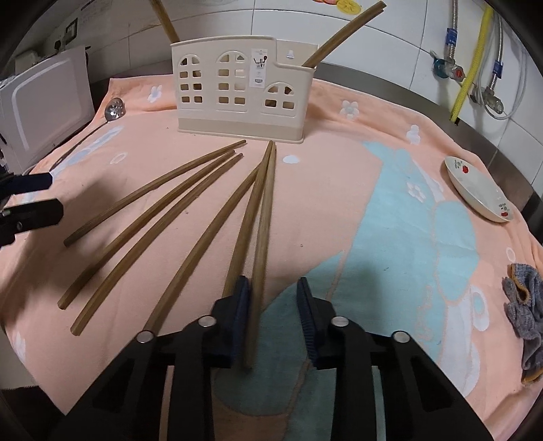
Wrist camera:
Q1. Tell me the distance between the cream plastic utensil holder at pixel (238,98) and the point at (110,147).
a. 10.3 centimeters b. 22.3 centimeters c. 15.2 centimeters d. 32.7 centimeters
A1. b

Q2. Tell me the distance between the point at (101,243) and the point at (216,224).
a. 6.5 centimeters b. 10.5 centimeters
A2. b

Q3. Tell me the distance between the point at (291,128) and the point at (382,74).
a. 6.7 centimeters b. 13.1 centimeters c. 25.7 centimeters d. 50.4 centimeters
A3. c

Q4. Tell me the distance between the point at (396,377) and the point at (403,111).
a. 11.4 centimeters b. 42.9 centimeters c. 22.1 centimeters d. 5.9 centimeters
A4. b

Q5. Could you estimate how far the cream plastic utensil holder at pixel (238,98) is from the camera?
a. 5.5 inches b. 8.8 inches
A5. b

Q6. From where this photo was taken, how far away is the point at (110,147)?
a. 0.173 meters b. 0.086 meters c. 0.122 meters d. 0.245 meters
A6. d

